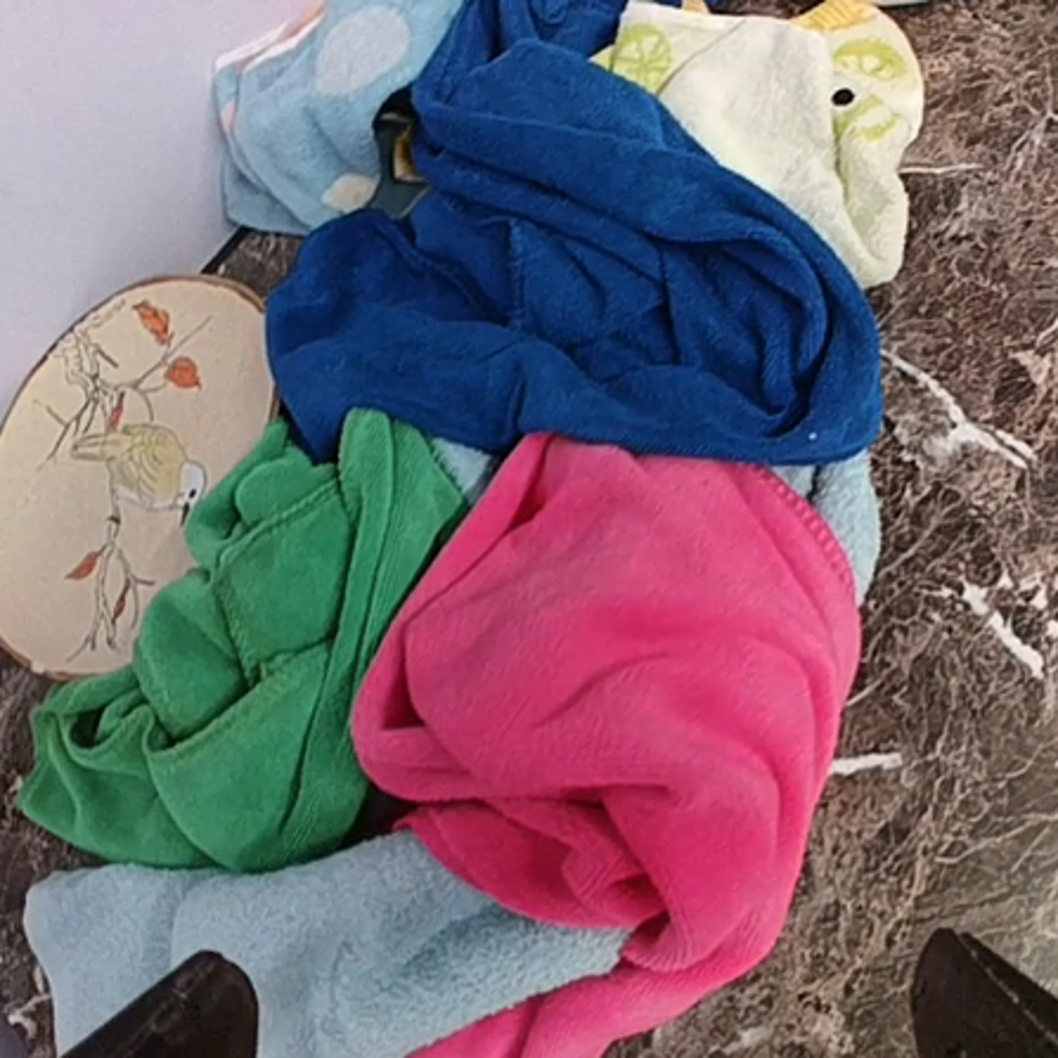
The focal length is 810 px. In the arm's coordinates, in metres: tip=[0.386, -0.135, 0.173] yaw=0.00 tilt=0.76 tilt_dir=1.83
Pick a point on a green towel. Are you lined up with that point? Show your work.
Green towel: at (204, 756)
Going straight down, the gripper lands at: (672, 925)
Gap right in the image ≈ -0.142 m
Gap up in the image ≈ 0.040 m
Image right, in the arm's axes = (cos(yaw), sin(yaw)) = (cos(0.00), sin(0.00)) = (1.000, 0.000)
Image up, in the arm's axes = (-sin(yaw), cos(yaw)) = (0.000, 1.000)
Move = gap right × image right + gap up × image up = -0.142 × (1.000, 0.000) + 0.040 × (0.000, 1.000) = (-0.142, 0.040) m
New position = tip + move = (0.386, -0.135) + (-0.142, 0.040) = (0.244, -0.095) m
Length of the move = √((-0.142)² + 0.040²) = 0.148 m
Lined up (within 0.02 m)? 0.148 ≥ 0.02, so no
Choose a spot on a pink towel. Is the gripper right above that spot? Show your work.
Pink towel: at (604, 692)
Going straight down, the gripper lands at: (672, 925)
Gap right in the image ≈ -0.011 m
Gap up in the image ≈ 0.051 m
Image right, in the arm's axes = (cos(yaw), sin(yaw)) = (cos(0.00), sin(0.00)) = (1.000, 0.000)
Image up, in the arm's axes = (-sin(yaw), cos(yaw)) = (0.000, 1.000)
Move = gap right × image right + gap up × image up = -0.011 × (1.000, 0.000) + 0.051 × (0.000, 1.000) = (-0.011, 0.051) m
New position = tip + move = (0.386, -0.135) + (-0.011, 0.051) = (0.375, -0.084) m
Length of the move = √((-0.011)² + 0.051²) = 0.052 m
Lined up (within 0.02 m)? 0.052 ≥ 0.02, so no
